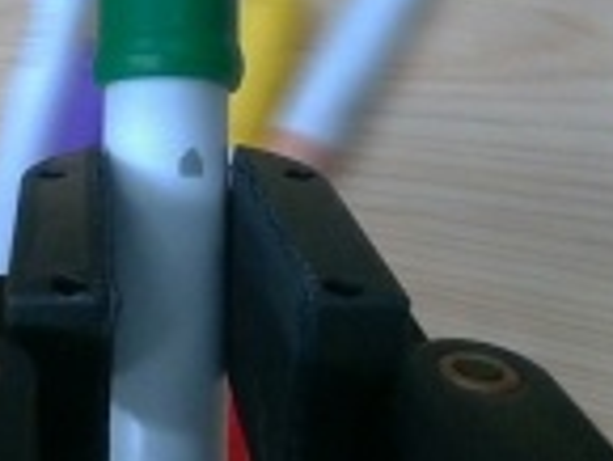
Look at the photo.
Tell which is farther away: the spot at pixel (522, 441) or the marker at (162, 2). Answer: the marker at (162, 2)
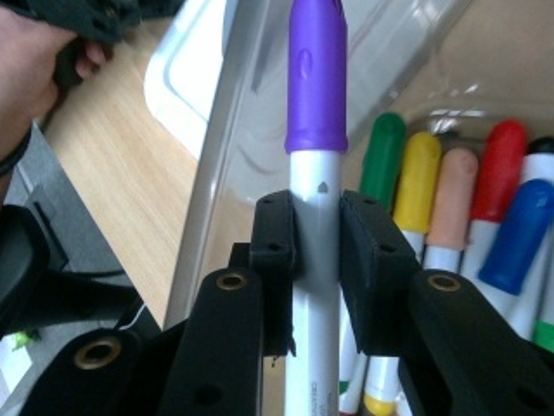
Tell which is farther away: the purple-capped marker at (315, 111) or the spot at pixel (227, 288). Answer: the purple-capped marker at (315, 111)
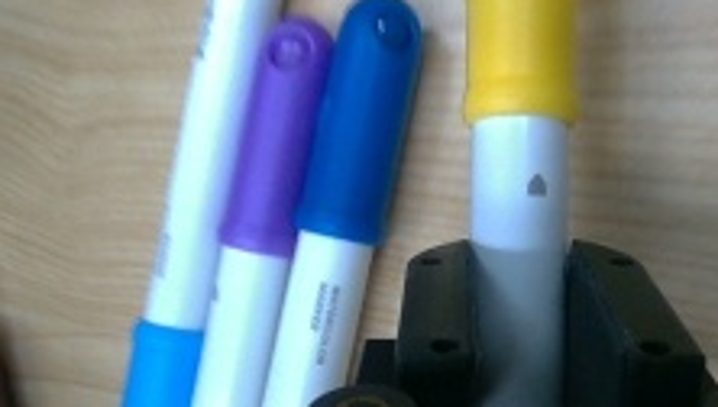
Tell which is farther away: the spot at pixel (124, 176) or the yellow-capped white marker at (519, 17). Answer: the spot at pixel (124, 176)
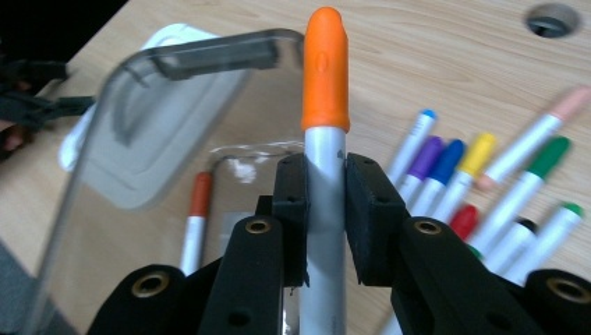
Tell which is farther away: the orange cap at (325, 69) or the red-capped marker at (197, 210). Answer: the red-capped marker
